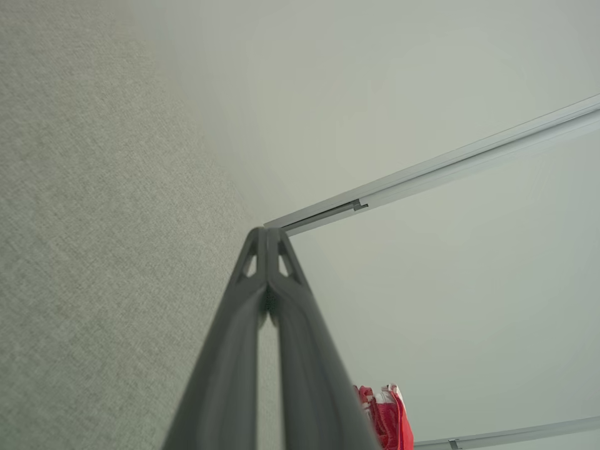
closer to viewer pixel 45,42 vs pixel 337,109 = Pixel 45,42
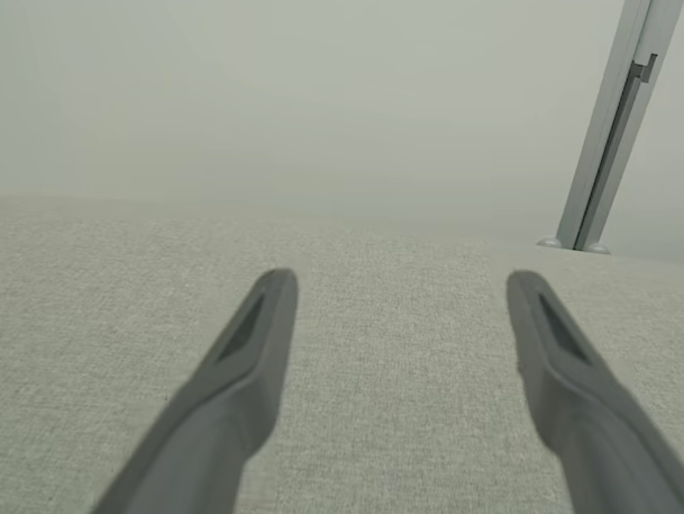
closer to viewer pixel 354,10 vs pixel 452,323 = Pixel 452,323
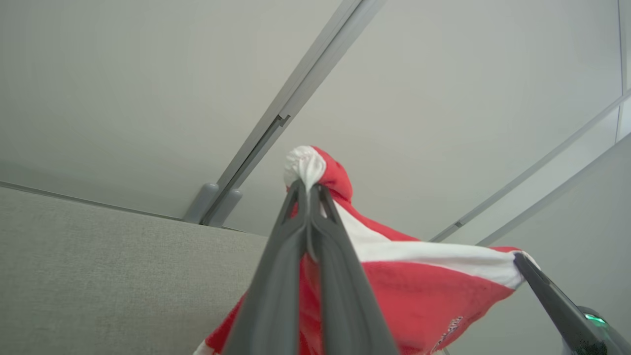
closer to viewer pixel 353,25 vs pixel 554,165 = Pixel 353,25
